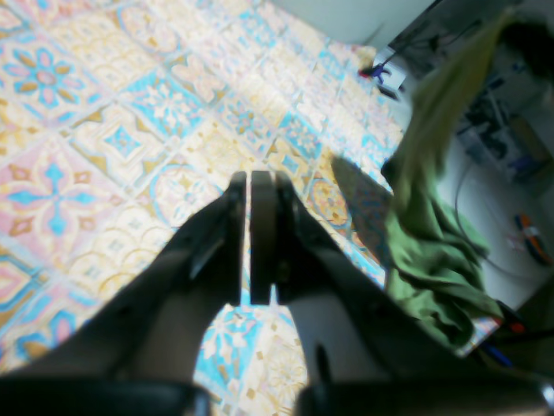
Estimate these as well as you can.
1. Estimate the distance from the camera to the tiles at (46, 174). (Unit: cm) Answer in a sentence.
Along the camera's viewing axis, the tiles at (46, 174) are 25.1cm out.
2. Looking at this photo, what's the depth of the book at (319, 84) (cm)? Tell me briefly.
I don't see a book.
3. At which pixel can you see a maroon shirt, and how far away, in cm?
There isn't a maroon shirt in this view.
